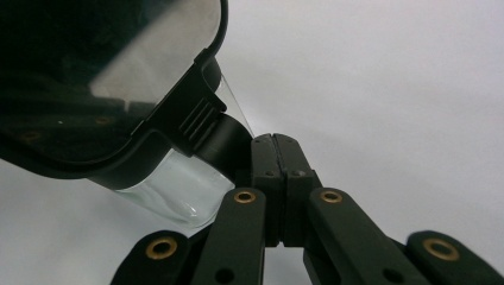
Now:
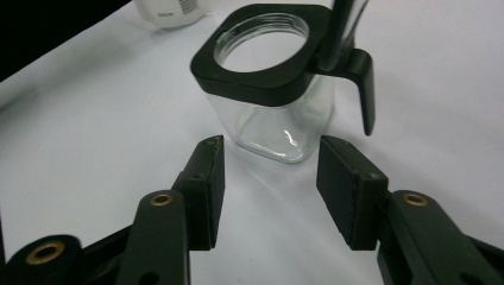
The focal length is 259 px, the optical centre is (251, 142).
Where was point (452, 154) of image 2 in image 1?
[370, 192]
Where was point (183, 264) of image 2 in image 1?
on the gripper
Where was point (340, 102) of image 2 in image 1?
hidden
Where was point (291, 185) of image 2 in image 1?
hidden
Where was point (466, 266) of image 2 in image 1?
on the gripper
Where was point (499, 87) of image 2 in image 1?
[411, 97]
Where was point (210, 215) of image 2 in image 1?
on the gripper
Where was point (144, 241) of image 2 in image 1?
on the gripper
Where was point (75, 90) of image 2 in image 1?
out of view
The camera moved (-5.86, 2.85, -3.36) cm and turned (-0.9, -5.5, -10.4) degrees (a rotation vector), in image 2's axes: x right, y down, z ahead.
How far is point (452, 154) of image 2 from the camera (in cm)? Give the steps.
Same point in image 1: (370, 192)
Lens distortion: small
Without the rotation = (370, 192) rotated by (0.9, 5.5, 10.4) degrees = (390, 214)
Disparity in x = 390 − 452 = -62 px
Pixels from centre = 390 − 251 = 139 px
Depth = (focal length × move right − pixels from centre × move ahead) / disparity = (259 × (-5.86) − 139 × (-3.36)) / (-62) = (-1517.74 − (-467.04)) / (-62) = -1050.7 / (-62) = 16.9 cm
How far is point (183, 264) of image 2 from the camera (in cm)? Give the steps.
Same point in image 1: it moves with the camera, so can't triangulate
Estimated depth ≈ 5.0 cm
